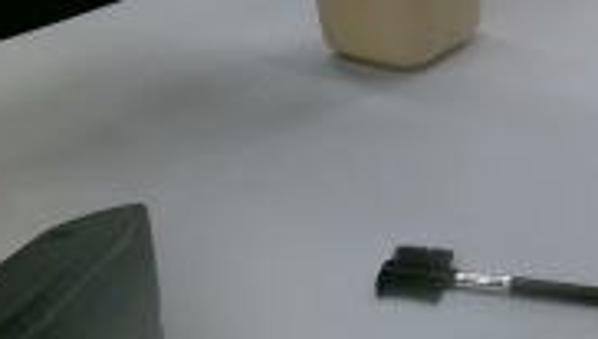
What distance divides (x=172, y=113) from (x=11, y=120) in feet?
0.330

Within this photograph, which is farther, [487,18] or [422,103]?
[487,18]

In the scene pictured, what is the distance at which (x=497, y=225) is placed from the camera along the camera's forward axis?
28.0 cm

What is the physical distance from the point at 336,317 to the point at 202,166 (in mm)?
141

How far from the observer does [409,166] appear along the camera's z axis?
333 mm

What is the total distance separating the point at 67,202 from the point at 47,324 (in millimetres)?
304

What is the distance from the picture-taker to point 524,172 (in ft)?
1.011

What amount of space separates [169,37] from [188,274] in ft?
0.954

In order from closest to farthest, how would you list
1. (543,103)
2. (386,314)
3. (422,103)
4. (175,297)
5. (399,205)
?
(386,314) → (175,297) → (399,205) → (543,103) → (422,103)

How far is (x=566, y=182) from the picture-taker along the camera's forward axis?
0.295 meters

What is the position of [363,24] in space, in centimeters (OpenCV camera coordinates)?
(3.9, -8.5, 42.1)

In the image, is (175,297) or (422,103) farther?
(422,103)

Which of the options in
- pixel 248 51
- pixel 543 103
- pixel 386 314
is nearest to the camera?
pixel 386 314

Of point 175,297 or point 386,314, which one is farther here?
point 175,297

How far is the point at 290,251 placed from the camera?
0.969 feet

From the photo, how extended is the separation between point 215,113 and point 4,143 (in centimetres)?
11.7

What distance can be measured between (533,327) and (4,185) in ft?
0.911

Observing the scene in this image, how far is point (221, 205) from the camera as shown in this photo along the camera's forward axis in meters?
0.335

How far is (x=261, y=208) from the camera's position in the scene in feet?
1.073

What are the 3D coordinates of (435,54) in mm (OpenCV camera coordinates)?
(82, -69, 419)

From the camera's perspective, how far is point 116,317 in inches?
3.28

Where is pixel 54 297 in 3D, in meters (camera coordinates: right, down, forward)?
(-0.023, 0.012, 0.074)

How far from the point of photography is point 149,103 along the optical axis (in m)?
0.450
